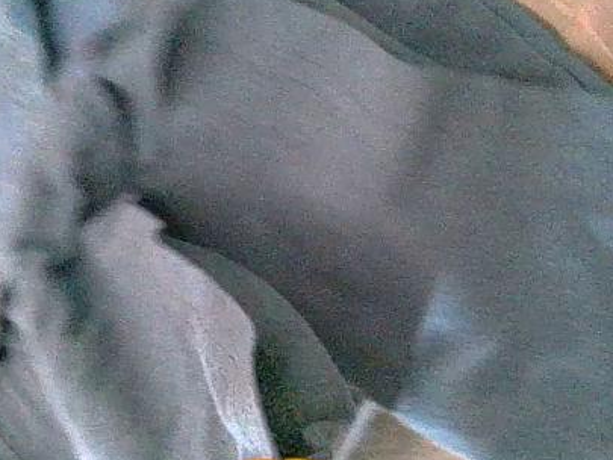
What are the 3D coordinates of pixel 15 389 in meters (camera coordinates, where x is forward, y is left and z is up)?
(0.379, 0.194, -0.106)

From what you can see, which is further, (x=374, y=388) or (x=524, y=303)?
(x=374, y=388)

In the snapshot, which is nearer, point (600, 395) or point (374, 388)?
point (600, 395)

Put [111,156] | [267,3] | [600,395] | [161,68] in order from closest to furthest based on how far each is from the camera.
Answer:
[600,395]
[267,3]
[161,68]
[111,156]

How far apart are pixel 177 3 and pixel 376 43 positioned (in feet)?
0.223

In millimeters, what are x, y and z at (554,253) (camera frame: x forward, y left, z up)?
(141, -58, -6)

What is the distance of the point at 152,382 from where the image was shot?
223mm

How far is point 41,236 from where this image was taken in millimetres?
250

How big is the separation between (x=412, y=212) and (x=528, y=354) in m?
0.046

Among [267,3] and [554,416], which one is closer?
[554,416]

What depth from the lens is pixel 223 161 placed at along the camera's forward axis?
19.0cm

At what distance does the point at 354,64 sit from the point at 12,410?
1.153 ft

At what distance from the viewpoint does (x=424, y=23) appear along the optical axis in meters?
0.149

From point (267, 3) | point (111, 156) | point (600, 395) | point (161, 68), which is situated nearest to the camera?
point (600, 395)

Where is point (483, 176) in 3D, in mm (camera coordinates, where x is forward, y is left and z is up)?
(145, -43, 13)

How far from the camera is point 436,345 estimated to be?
6.29 inches

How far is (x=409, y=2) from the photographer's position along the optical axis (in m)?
0.150

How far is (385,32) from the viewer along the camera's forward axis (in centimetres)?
15.6

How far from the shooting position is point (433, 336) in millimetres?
160

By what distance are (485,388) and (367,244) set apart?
0.049 metres

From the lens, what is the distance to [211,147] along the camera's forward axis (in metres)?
0.191

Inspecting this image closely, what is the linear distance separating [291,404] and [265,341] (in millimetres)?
19

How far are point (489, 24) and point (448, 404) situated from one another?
0.096 meters
